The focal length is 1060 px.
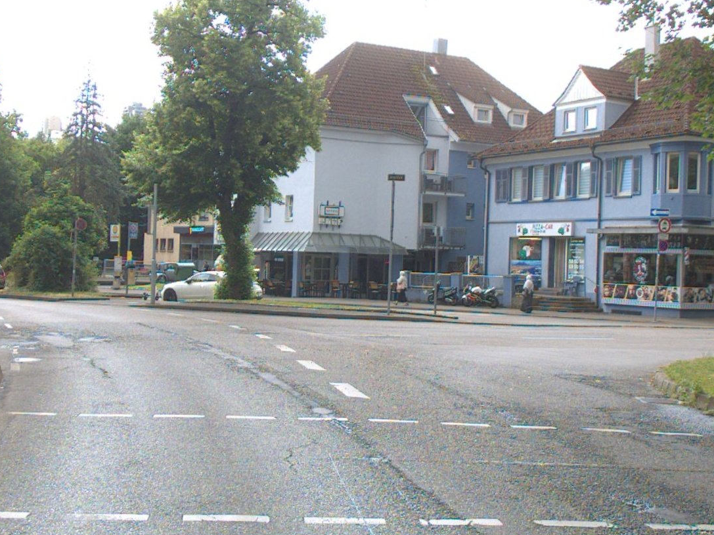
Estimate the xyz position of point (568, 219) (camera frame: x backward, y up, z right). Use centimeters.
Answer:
(-5013, 215, 988)

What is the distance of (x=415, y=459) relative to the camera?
838 cm

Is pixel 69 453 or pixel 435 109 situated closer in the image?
pixel 69 453

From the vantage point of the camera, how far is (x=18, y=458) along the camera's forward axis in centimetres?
790

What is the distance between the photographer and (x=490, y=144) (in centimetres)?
6107

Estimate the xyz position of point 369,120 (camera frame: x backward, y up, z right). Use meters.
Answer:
(-58.04, 7.69, 0.67)

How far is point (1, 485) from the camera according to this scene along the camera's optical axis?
6917mm

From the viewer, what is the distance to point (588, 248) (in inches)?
1927

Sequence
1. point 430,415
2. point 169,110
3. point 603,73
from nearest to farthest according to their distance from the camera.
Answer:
point 430,415
point 169,110
point 603,73

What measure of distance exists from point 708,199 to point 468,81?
2411cm

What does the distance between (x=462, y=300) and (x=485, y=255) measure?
182 inches

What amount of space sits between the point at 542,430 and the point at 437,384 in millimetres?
3949

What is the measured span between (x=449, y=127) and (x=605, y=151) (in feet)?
47.6

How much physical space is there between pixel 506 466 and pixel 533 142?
1797 inches

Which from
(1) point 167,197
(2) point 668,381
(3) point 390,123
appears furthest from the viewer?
(3) point 390,123

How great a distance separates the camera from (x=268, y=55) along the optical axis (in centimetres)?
3461

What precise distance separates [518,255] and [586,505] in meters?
49.2

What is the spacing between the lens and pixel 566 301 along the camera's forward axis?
47.9m

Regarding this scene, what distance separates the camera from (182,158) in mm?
37846

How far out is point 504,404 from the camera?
12.3 m

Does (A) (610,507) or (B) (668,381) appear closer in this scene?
(A) (610,507)

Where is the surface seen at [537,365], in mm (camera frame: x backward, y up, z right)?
(-17702, -1553, 2983)

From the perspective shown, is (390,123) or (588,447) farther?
(390,123)
